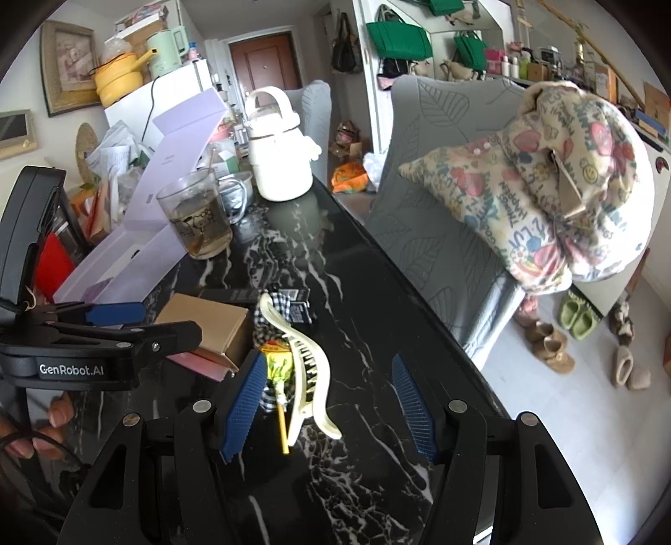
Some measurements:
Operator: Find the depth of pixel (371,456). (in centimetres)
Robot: 14.2 cm
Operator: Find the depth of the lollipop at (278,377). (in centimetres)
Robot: 16.0 cm
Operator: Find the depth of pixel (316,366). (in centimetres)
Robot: 16.0 cm
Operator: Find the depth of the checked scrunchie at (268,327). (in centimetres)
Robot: 18.6 cm
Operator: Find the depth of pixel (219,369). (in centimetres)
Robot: 19.4 cm
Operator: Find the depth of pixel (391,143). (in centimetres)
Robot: 48.4 cm
